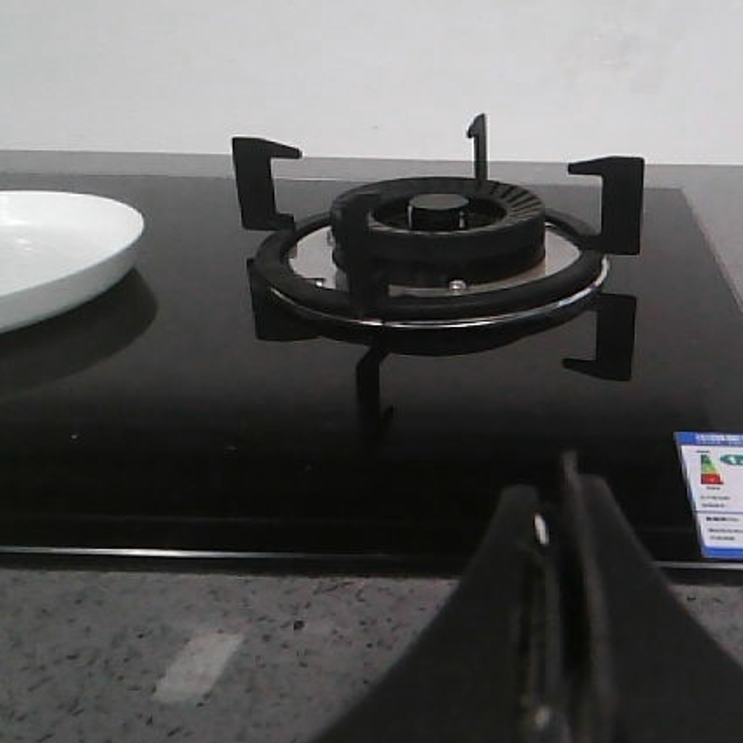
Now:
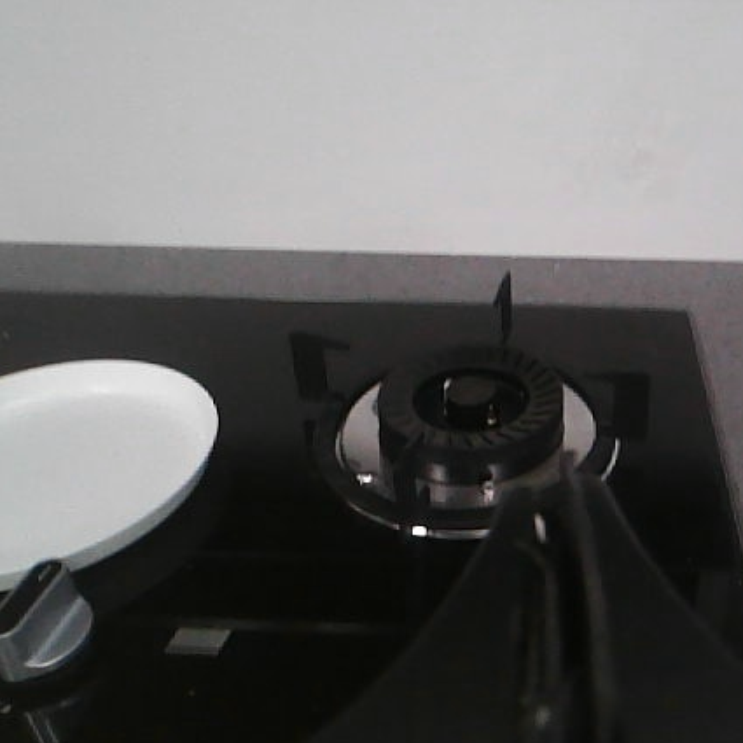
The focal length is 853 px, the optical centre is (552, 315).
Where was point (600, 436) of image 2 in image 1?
[586, 251]
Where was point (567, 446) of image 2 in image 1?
[549, 267]
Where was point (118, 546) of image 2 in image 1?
[11, 326]
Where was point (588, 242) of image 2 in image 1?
[573, 145]
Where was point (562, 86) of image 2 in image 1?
out of view
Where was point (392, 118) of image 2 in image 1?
[364, 0]
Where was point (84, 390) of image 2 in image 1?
[2, 228]
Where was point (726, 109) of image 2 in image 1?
out of view
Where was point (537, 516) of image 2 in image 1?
on the gripper
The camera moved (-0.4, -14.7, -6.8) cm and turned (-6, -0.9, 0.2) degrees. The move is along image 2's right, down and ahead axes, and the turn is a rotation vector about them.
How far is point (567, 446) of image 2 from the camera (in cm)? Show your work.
Same point in image 1: (549, 267)
Lens distortion: small
Without the rotation = (549, 267) rotated by (6, 0.9, -0.2) degrees = (562, 177)
Parallax in y = 177 - 446 = -269 px
Pixels from centre = 177 - 315 = -138 px
Depth = (focal length × move down - pixels from centre × move ahead) / parallax = (853 × (-14.7) - (-138) × (-6.8)) / (-269) = (-12539.1 - 938.4) / (-269) = -13477.5 / (-269) = 50.1 cm
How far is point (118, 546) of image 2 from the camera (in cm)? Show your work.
Same point in image 1: (11, 326)
Lens distortion: small
Without the rotation = (11, 326) rotated by (6, 0.9, -0.2) degrees = (27, 239)
Parallax in y = 239 - 546 = -307 px
Pixels from centre = 239 - 315 = -76 px
Depth = (focal length × move down - pixels from centre × move ahead) / parallax = (853 × (-14.7) - (-76) × (-6.8)) / (-307) = (-12539.1 - 516.8) / (-307) = -13055.9 / (-307) = 42.5 cm
